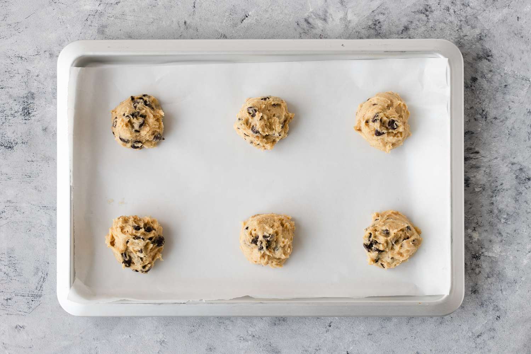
1. the pale beige dough @ (263, 121), width
I need it in mm. Roughly is fine.
about 53 mm
2. Does the cookie dough ball @ (383, 121) have a width larger than 110 mm?
no
3. How long does the rimmed baking tray measure from end to end (mm)? Roughly is fine.
about 394 mm
4. Check the length of the white baking sheet. I need it in mm. Roughly is fine.
about 370 mm
